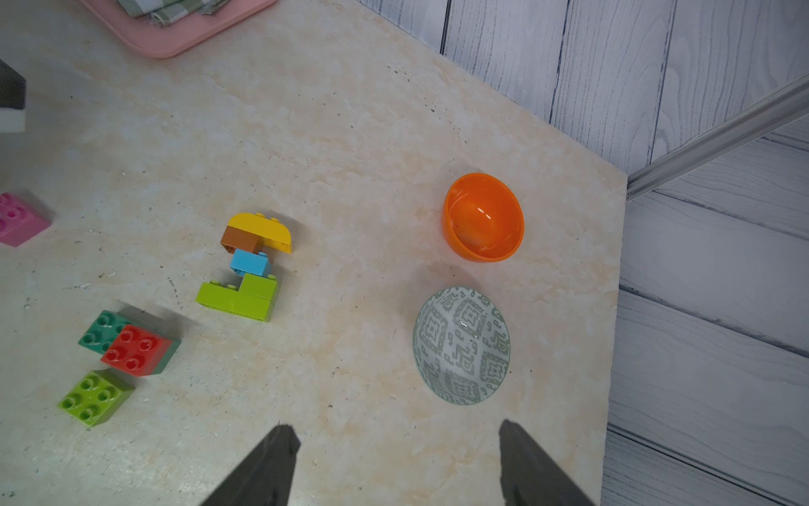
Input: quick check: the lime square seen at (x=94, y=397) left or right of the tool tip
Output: Left.
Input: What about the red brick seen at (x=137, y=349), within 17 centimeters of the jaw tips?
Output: No.
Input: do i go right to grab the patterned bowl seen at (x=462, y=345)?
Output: Yes.
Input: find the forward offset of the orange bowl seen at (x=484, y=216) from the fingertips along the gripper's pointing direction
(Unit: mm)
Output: 311 millimeters.
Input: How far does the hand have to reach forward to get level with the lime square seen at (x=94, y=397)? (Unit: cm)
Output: 10.5 centimeters.
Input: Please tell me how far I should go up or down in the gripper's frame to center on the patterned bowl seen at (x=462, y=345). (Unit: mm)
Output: 144 millimeters down.
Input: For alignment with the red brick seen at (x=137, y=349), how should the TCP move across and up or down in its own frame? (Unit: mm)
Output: 225 millimeters left, then 78 millimeters down.
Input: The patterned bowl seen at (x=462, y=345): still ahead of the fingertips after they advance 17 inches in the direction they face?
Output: No.
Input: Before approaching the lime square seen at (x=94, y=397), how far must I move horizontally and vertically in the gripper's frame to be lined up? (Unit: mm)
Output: 261 millimeters left, then 110 millimeters down.
